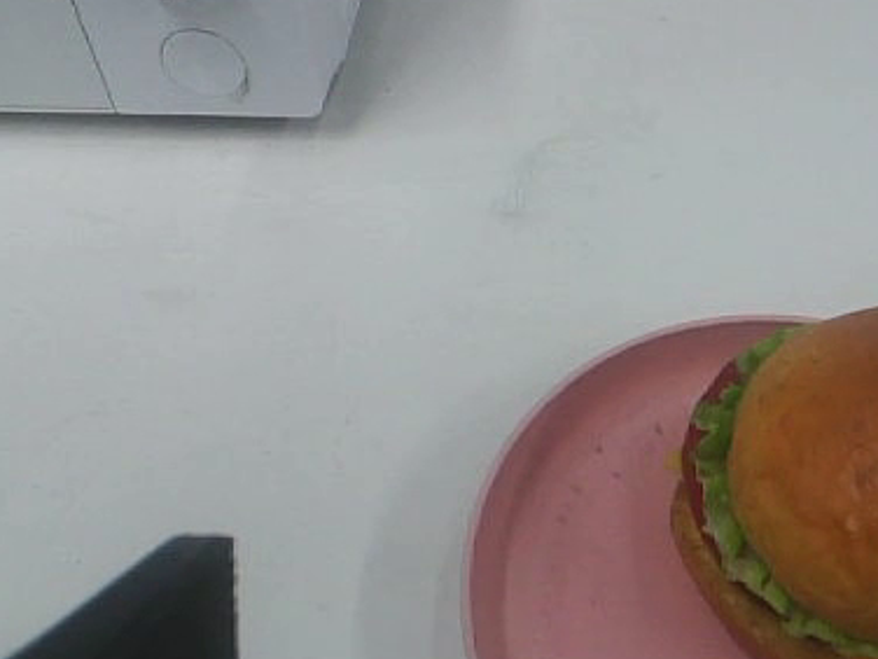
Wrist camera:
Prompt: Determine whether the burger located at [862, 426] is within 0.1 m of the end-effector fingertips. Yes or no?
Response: no

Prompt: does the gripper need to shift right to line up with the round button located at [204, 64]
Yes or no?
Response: no

